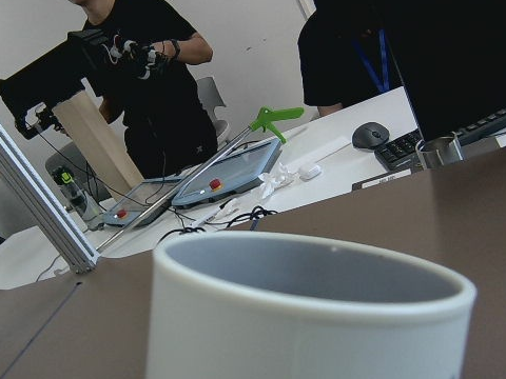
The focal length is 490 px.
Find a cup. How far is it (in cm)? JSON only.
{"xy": [299, 347], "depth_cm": 10.4}
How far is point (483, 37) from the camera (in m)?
0.620
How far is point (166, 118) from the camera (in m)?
1.834
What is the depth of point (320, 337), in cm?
10.3
